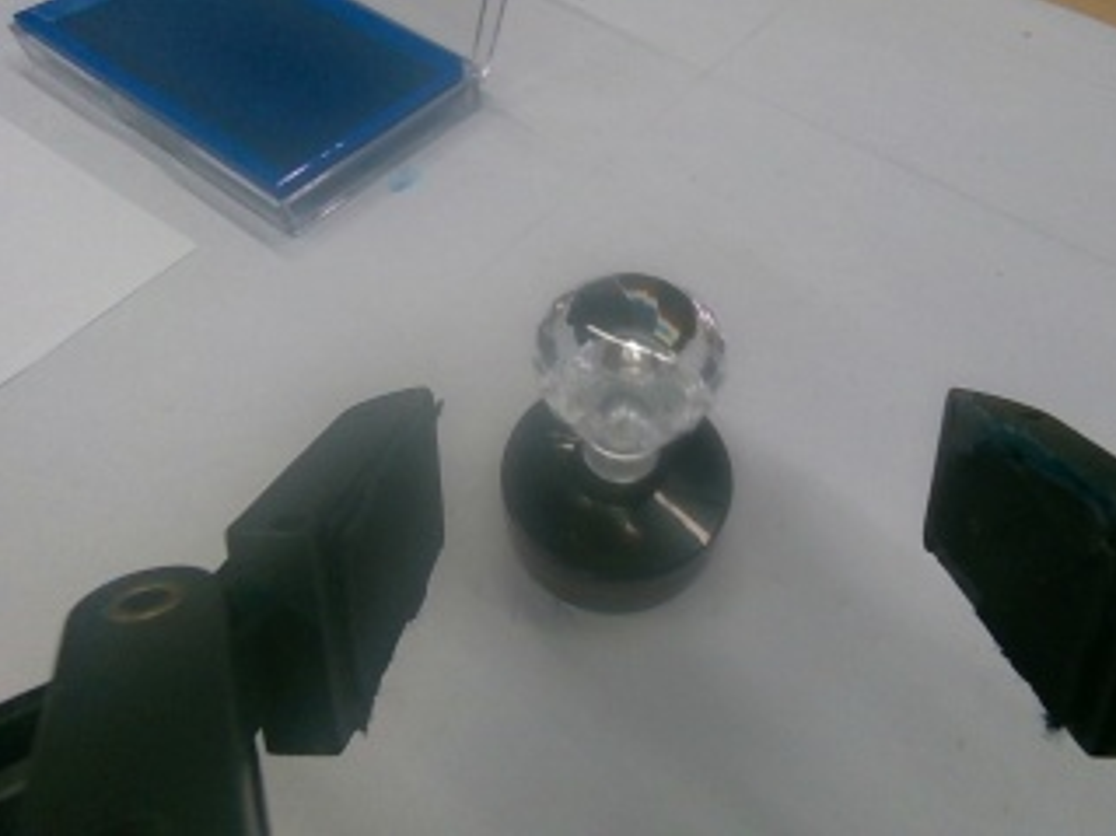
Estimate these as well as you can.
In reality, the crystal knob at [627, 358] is 3.3 cm wide.
